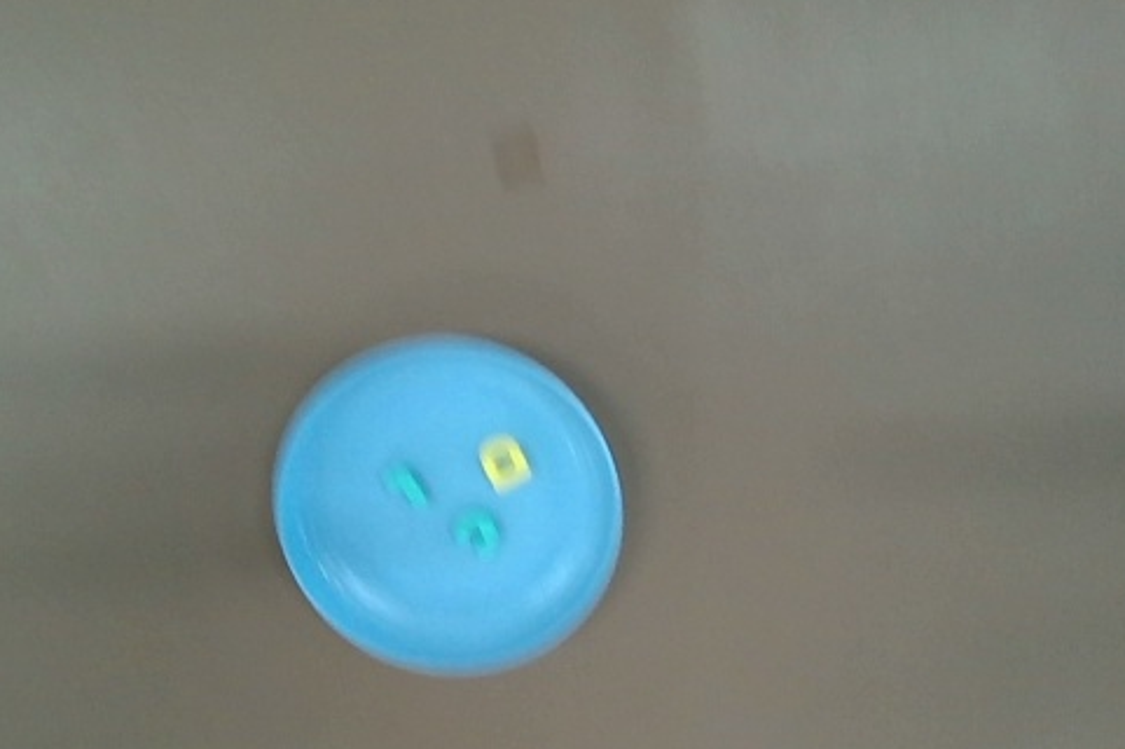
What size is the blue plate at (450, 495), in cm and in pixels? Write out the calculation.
Real span ≈ 19.7 cm
Edges: (274, 505), (620, 505)
Span in the image = 620 - 274 = 346 px
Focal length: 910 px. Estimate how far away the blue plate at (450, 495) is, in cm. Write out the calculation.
Depth = focal length · real span / span in the image = 910 · 19.7 / 346 = 51.8 cm
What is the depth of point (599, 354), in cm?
51.5
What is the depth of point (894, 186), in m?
0.49
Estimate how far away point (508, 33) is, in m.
0.47
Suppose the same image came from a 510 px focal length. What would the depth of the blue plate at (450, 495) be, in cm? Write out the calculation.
Depth = focal length · real span / span in the image = 510 · 19.7 / 346 = 29.0 cm
